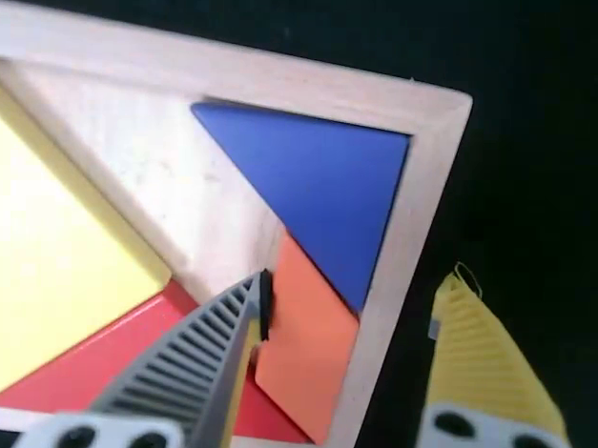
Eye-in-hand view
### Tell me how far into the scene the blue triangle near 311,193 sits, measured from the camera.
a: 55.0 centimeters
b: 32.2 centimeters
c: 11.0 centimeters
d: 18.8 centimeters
c

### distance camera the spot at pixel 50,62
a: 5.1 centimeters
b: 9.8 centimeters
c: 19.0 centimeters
b

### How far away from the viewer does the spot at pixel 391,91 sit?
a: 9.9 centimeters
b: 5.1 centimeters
a

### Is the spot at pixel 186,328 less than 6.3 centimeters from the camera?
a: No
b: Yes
a

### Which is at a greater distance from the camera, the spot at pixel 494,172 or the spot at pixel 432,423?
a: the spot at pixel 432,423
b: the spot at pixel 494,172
b

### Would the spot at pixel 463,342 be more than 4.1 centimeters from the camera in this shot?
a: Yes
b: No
a

